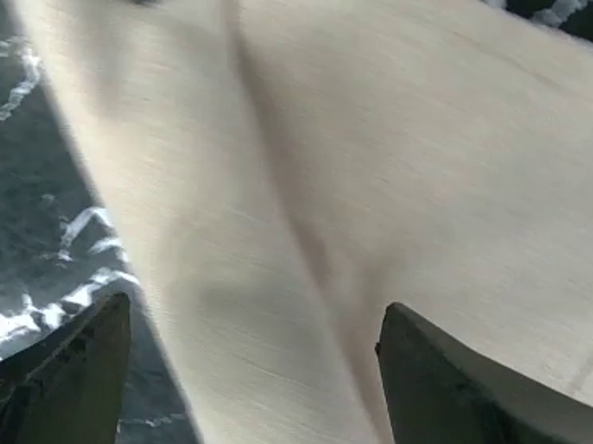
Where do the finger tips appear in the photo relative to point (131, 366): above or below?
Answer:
The finger tips appear above point (131, 366) in the photo.
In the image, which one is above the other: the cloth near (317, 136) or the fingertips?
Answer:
In the image, the cloth near (317, 136) is above the fingertips.
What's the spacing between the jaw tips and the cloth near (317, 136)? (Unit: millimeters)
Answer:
Estimated at 60 mm.
